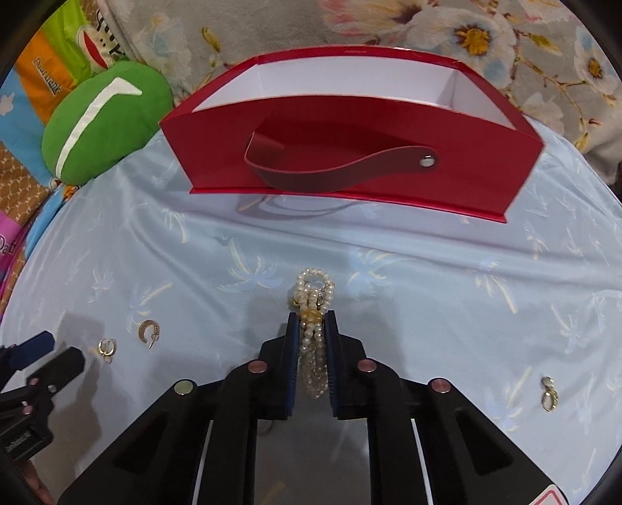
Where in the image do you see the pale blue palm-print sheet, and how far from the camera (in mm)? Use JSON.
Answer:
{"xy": [428, 272], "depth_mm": 150}

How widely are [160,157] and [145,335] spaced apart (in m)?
0.30

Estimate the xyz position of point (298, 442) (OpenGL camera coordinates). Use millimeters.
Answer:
(-7, -93, -98)

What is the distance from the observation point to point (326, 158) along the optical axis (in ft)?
0.57

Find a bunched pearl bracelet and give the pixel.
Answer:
(311, 295)

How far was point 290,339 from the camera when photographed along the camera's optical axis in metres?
0.10

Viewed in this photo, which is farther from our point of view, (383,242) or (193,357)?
(383,242)

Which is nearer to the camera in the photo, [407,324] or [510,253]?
[407,324]

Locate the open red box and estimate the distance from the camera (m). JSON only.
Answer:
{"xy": [350, 128], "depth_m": 0.147}

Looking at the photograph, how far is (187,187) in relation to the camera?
0.24 metres

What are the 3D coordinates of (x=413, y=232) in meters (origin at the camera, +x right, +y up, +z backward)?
(0.077, 0.022, -0.173)

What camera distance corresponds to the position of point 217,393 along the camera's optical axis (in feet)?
0.23

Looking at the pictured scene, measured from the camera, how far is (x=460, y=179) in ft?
0.52

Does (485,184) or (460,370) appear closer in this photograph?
(460,370)

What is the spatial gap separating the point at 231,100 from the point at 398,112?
24.6 centimetres

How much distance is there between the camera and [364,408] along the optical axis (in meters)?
0.06

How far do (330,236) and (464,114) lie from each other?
13.2 cm

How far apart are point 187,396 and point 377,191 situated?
192 millimetres

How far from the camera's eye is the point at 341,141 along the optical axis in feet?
0.52

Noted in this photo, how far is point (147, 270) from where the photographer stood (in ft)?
0.57
